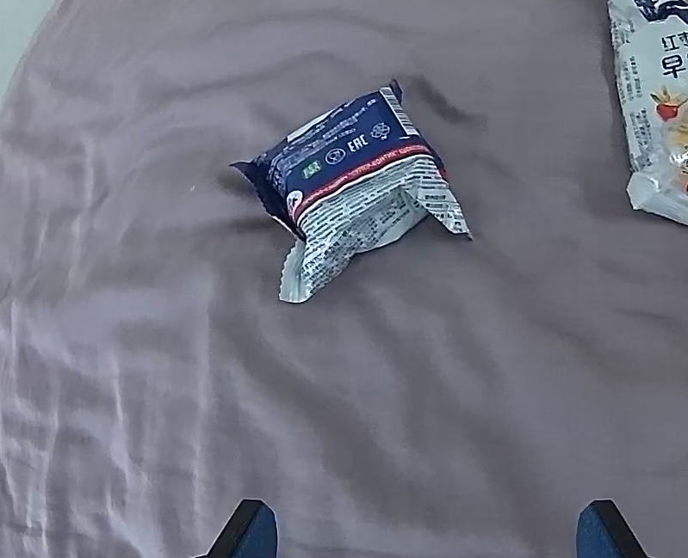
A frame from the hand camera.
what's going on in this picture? a small blue and white packet with a red stripe lies on wrinkled greyish-mauve fabric, with part of another white packet at the right edge and two gripper tips at the bottom.
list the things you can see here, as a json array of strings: ["blue and white packet with a red stripe", "white packet with chinese characters", "wrinkled greyish-mauve fabric", "two gripper tips"]
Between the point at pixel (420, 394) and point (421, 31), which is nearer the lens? The point at pixel (420, 394).
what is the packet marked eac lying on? the wrinkled fabric
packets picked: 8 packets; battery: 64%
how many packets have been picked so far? 8 packets
